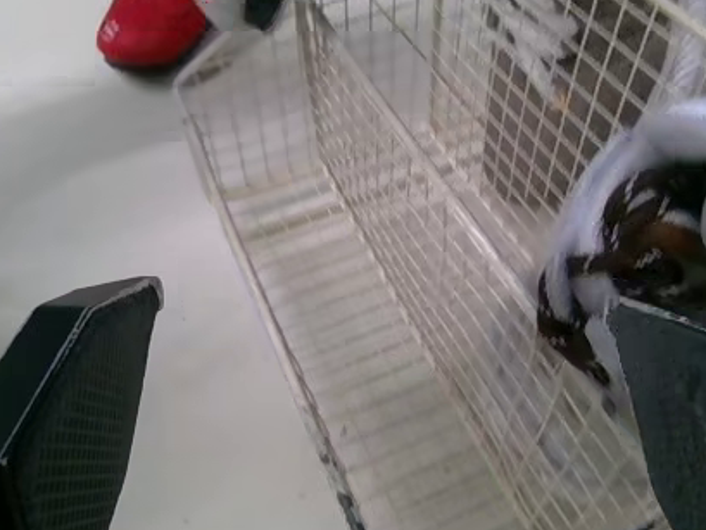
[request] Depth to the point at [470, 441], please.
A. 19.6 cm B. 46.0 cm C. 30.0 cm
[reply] C
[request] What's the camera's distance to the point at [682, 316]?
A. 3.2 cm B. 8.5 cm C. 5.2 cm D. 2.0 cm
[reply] B
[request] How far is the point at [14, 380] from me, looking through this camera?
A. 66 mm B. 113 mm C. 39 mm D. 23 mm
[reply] A
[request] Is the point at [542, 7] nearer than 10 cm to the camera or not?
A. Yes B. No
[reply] B
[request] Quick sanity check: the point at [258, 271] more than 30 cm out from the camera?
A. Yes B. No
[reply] A
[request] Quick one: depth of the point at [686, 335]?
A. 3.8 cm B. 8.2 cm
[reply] B
